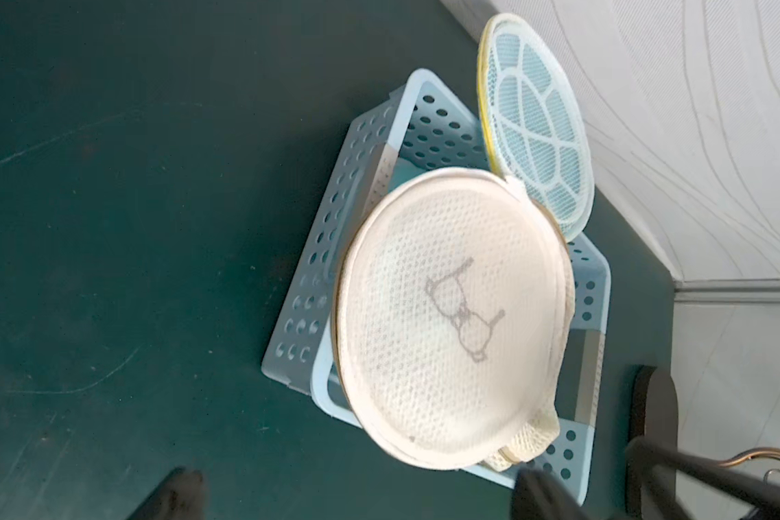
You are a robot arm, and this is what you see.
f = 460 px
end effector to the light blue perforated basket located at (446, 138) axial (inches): 11.0
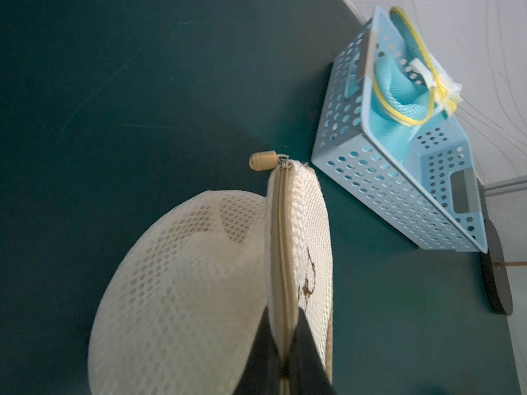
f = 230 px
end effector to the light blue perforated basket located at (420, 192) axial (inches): 6.1
